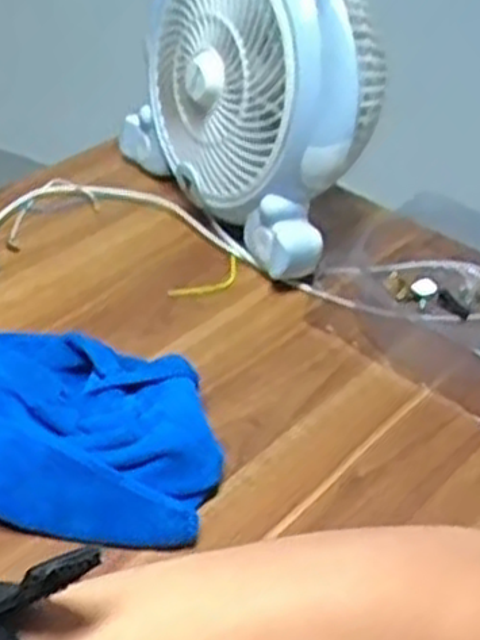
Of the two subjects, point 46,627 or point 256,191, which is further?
point 256,191

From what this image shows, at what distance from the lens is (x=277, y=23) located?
0.74m

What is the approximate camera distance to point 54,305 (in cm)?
73.4

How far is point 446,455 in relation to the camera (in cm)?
64.1

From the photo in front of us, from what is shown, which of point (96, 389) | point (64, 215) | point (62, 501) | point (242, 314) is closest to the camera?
point (62, 501)

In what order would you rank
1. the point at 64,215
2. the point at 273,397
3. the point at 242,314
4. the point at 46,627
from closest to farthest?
the point at 46,627
the point at 273,397
the point at 242,314
the point at 64,215

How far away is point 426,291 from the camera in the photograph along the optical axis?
78.4 centimetres

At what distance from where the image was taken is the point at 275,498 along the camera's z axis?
584mm

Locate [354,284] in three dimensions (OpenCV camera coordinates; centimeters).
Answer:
(8.9, -2.7, 73.9)

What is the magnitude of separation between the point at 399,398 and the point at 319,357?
0.07 meters

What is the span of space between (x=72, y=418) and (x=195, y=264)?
0.889ft

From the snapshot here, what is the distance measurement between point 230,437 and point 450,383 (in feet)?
0.55

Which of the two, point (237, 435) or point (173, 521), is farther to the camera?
point (237, 435)

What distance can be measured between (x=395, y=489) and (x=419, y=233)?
1.195ft

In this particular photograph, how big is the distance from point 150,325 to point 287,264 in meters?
0.12

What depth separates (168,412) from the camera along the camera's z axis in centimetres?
58.5

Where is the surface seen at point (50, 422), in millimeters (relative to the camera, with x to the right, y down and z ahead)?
(-118, 63, 572)

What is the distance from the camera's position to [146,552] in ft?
1.76

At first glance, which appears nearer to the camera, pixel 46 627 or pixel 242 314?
pixel 46 627

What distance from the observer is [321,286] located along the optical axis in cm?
76.5

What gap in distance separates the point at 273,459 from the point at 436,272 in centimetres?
28.6

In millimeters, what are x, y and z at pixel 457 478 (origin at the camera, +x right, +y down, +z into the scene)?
(144, 104, 616)

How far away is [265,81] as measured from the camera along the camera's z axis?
29.95 inches
